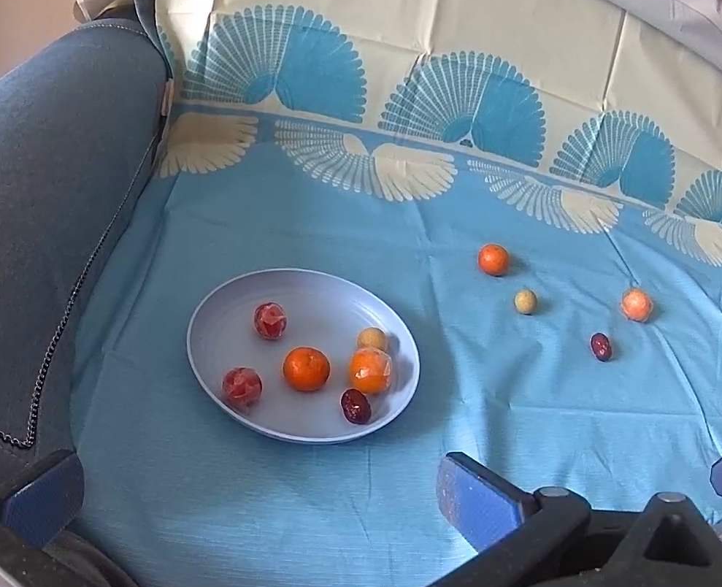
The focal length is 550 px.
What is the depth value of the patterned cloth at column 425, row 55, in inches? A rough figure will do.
30 inches
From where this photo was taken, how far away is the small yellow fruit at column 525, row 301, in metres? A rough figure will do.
0.59 metres
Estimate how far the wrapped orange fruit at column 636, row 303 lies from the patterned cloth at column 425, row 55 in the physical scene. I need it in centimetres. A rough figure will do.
45 centimetres
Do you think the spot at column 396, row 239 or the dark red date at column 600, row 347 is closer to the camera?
the dark red date at column 600, row 347
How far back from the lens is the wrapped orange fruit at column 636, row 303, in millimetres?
632 millimetres
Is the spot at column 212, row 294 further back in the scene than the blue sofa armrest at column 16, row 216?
yes
